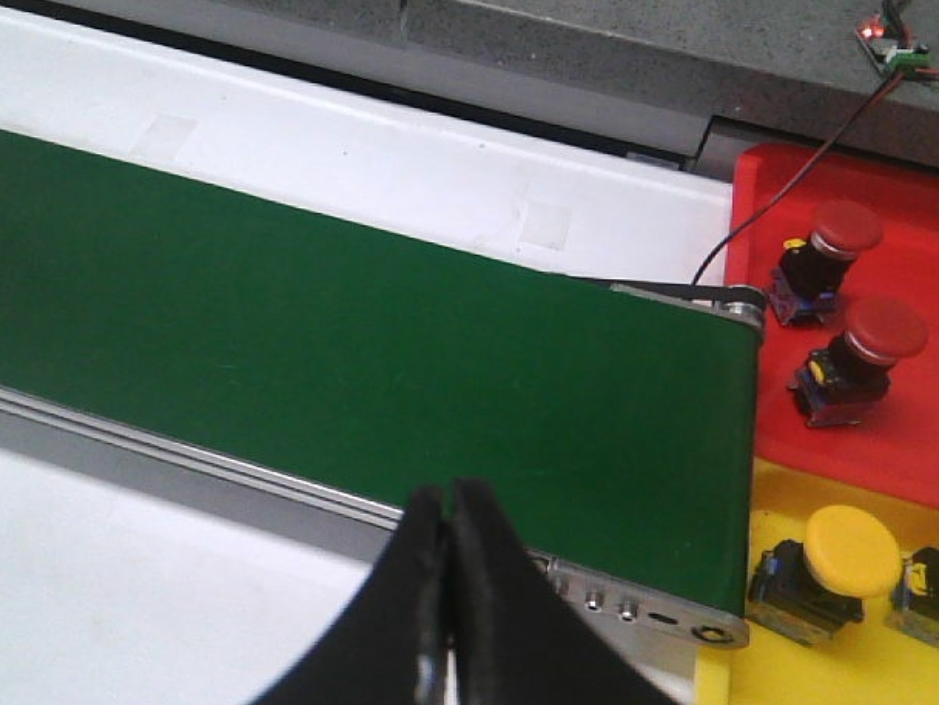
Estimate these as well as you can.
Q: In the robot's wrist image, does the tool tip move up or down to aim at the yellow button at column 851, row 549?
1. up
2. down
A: 2
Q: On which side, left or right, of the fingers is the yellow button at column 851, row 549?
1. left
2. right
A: 2
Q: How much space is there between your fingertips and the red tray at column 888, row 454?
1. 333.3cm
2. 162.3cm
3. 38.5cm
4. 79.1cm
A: 3
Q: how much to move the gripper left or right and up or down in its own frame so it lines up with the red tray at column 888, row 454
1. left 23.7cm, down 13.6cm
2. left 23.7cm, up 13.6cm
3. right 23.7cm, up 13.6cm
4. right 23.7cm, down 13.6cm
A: 4
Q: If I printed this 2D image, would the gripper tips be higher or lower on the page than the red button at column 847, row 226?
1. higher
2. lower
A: 2
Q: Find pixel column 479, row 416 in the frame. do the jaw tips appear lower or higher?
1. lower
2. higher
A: 1
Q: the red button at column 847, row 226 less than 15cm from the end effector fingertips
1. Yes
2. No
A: 2
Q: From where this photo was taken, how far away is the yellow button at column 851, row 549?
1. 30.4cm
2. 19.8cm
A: 1
